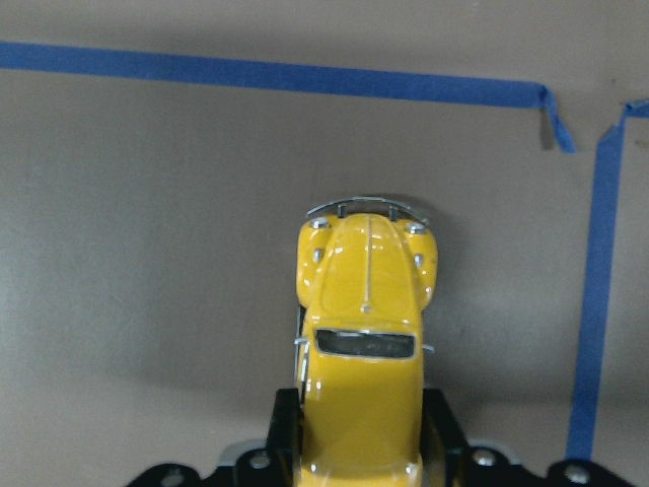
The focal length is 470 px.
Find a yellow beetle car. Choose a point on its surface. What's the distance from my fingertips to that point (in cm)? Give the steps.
Where the fingertips would meet: at (363, 414), depth ≈ 16.0 cm
Yellow beetle car: at (368, 248), depth ≈ 15.2 cm
Forward = object depth - fingertip depth = 15.2 - 16.0 = -0.8 cm
Right of the fingertips ≈ 0.1 cm
Down from the fingertips ≈ -5.7 cm
Total distance = √(forward² + right² + down²) = √((-0.8)² + 0.1² + (-5.7)²) = 5.8 cm
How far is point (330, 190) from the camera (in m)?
0.18
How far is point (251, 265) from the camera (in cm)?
18.2
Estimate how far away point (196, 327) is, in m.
0.18
